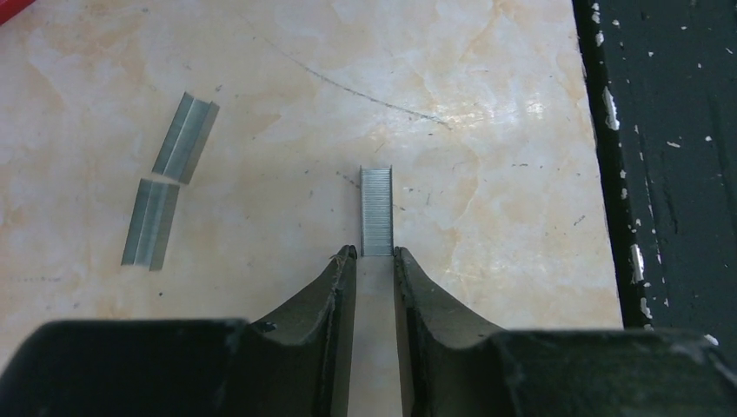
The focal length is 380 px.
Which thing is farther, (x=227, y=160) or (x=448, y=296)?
(x=227, y=160)

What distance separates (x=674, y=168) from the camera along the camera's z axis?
0.498ft

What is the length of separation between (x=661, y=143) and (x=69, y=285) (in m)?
0.254

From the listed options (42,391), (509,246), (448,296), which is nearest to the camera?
(42,391)

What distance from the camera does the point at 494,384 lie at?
0.149 feet

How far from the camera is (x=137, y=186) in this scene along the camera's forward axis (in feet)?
0.522

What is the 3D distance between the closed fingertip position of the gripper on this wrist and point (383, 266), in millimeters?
7

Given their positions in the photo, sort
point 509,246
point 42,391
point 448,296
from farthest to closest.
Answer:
point 509,246 → point 448,296 → point 42,391

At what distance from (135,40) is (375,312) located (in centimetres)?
15.8

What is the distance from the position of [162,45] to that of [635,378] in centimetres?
19.6

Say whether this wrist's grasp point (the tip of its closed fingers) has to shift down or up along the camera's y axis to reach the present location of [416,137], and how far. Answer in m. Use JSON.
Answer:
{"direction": "up", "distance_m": 0.049}

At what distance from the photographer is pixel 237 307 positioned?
15.4cm

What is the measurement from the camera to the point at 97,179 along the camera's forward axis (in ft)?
0.524

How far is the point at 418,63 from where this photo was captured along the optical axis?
0.526ft

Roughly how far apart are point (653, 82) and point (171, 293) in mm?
219

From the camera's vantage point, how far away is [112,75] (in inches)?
6.44

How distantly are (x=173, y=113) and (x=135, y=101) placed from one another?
0.018 m

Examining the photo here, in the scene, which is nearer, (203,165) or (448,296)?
(448,296)

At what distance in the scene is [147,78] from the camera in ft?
0.535

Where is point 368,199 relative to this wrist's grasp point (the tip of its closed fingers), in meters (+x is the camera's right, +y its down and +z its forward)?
(-0.003, -0.023, 0.006)

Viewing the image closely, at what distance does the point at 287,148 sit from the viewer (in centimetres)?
15.9

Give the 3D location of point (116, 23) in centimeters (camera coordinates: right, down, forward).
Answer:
(-11.5, -8.2, 16.6)

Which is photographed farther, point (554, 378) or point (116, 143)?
point (116, 143)

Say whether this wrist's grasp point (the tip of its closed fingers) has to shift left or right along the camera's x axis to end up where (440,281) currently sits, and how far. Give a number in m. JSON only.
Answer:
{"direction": "right", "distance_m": 0.027}

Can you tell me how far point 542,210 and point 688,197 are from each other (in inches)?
2.32

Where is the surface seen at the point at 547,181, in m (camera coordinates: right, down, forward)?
(0.071, -0.011, 0.155)

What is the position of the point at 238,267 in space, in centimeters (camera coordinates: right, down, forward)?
(-5.6, 2.4, 15.5)
